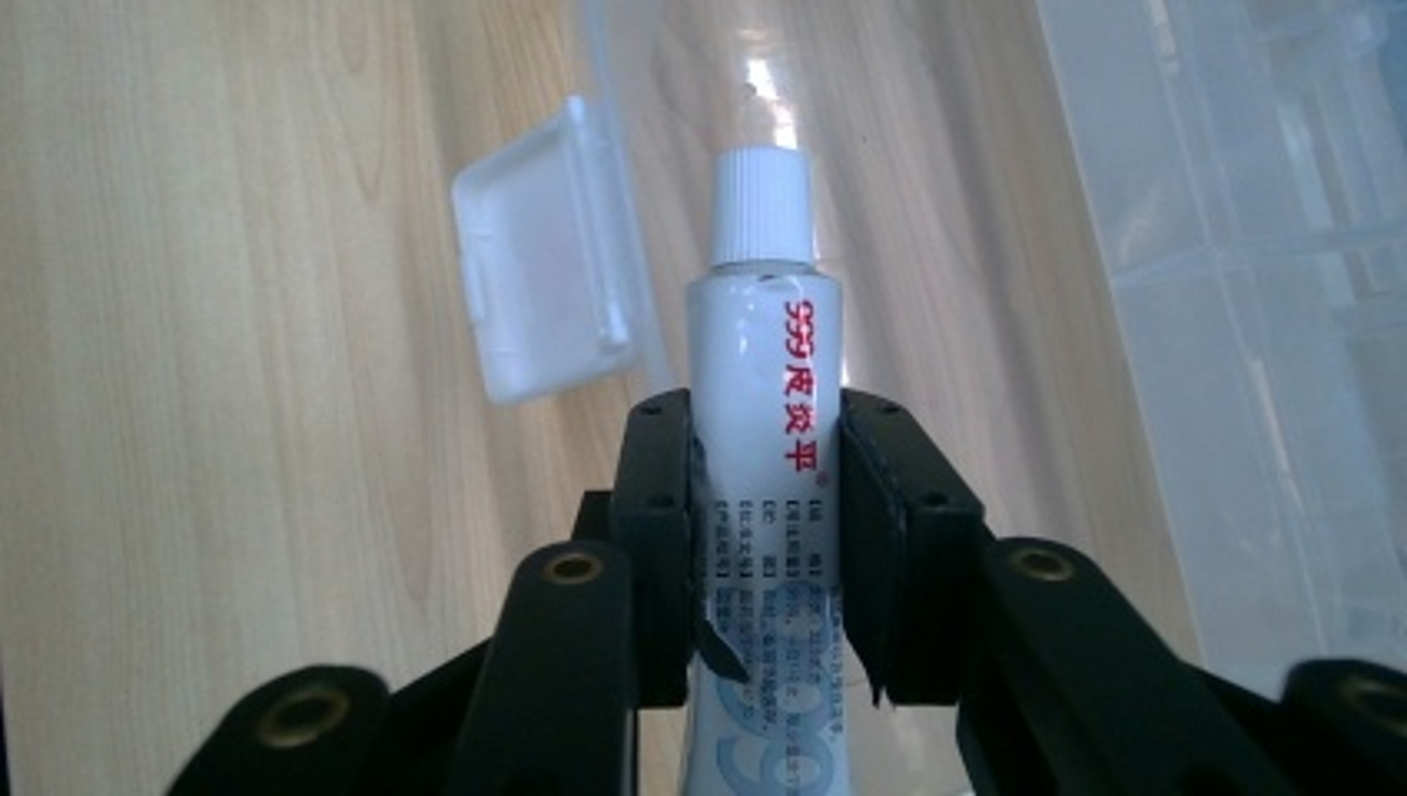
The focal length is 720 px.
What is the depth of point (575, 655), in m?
0.060
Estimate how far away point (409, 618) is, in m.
0.241
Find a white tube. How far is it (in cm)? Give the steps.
Position in the image: (764, 306)
Edges: (705, 470), (837, 470)
Apparent size = 837 - 705 = 132 px
True size ~ 1.7 cm
Distance from the camera = focal length * true size / apparent size = 720 * 1.7 / 132 = 9.3 cm
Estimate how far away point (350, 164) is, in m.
0.256
